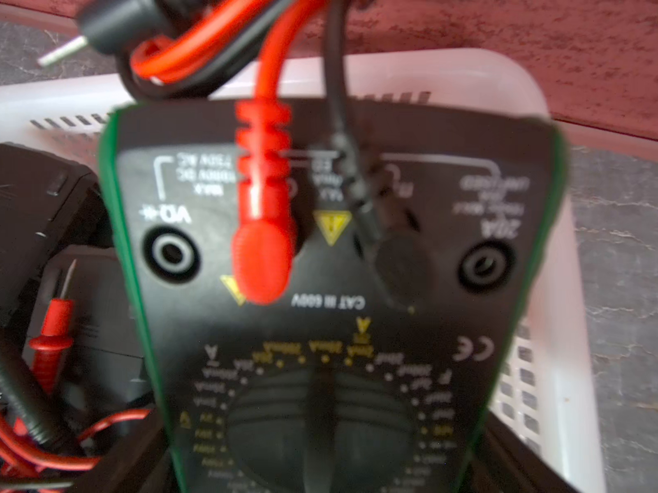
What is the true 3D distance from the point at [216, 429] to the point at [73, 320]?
3.5 inches
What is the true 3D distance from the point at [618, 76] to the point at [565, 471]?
10.0 inches
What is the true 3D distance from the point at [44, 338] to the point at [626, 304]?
14.6 inches
